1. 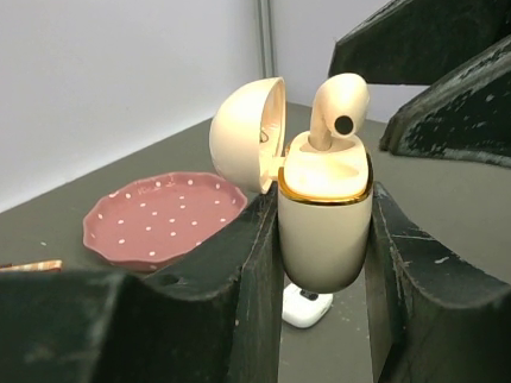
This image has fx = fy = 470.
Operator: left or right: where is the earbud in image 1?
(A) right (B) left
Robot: (A) right
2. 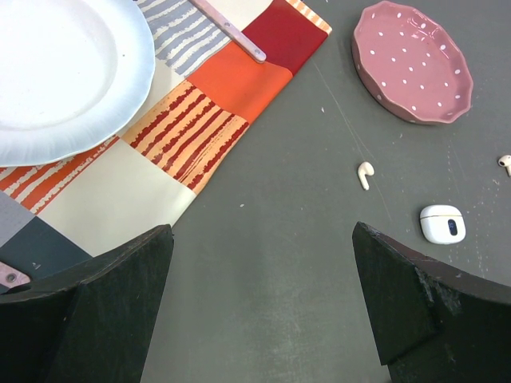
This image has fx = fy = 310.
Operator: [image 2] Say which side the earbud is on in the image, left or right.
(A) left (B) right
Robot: (B) right
